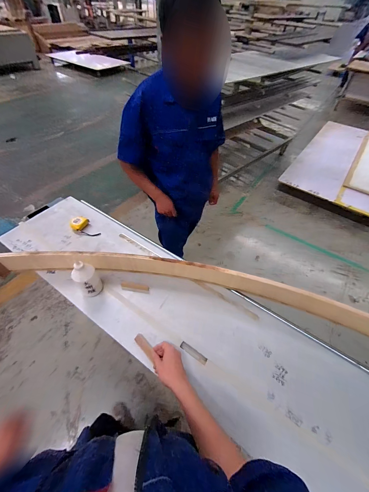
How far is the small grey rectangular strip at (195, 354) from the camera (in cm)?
64.2
